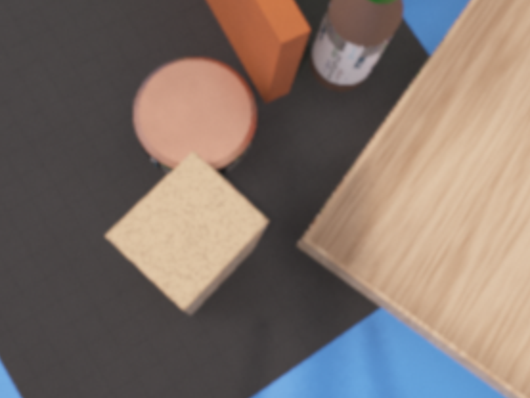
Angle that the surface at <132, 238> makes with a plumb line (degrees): 90
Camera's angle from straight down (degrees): 12
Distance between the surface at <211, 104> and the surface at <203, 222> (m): 0.14
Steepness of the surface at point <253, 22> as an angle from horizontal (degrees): 90
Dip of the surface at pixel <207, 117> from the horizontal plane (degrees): 0
